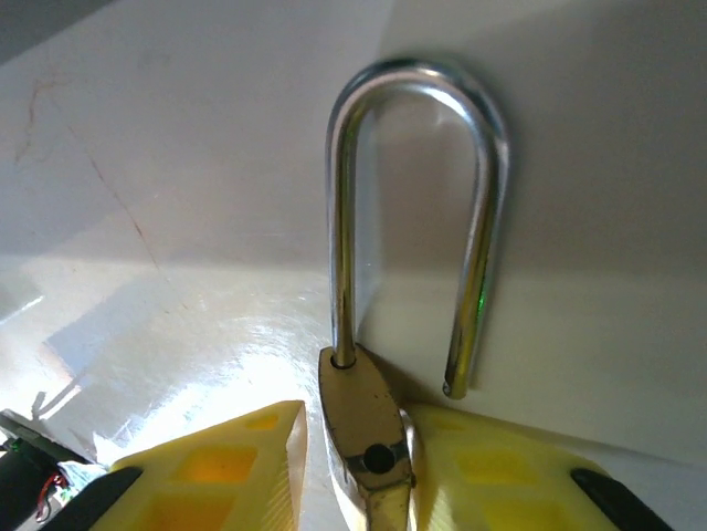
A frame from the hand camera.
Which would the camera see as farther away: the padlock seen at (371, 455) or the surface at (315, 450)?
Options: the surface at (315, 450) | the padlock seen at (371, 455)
the surface at (315, 450)

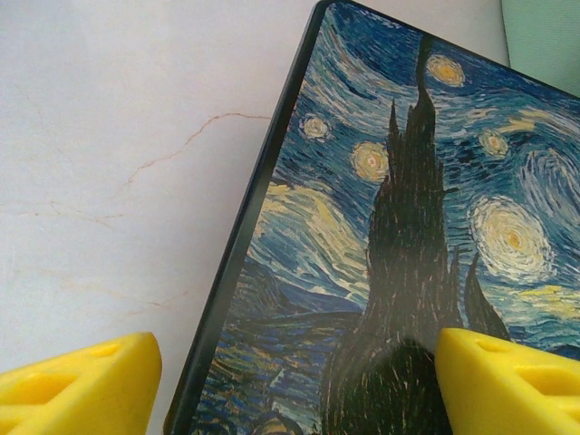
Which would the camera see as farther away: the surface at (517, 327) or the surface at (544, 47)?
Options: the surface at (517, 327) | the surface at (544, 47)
the surface at (544, 47)

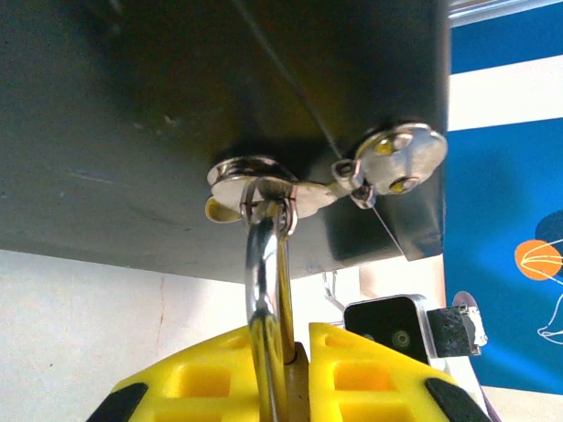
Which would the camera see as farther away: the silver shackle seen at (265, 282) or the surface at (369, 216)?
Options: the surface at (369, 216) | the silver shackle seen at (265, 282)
the surface at (369, 216)

